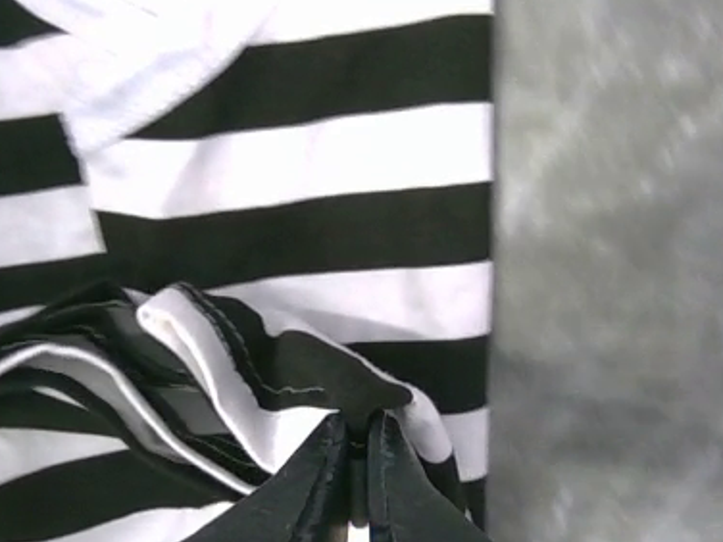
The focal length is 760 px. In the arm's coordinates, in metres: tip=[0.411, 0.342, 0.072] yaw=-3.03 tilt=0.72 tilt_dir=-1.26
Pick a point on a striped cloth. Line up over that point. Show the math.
Striped cloth: at (241, 116)
Where the gripper would land: (359, 432)
Offset right in the image: about -0.041 m
Offset up in the image: about 0.066 m
Image right, in the arm's axes = (cos(yaw), sin(yaw)) = (cos(-3.03), sin(-3.03)) = (-0.994, -0.111)
Image up, in the arm's axes = (-sin(yaw), cos(yaw)) = (0.111, -0.994)
Move = offset right * image right + offset up * image up = -0.041 * (-0.994, -0.111) + 0.066 * (0.111, -0.994) = (0.048, -0.061) m
Goal = tip + move = (0.411, 0.342) + (0.048, -0.061) = (0.459, 0.281) m
Length of the move = sqrt(0.048^2 + (-0.061)^2) = 0.078 m
Already lined up (within 0.02 m)? 0.078 >= 0.02, so no
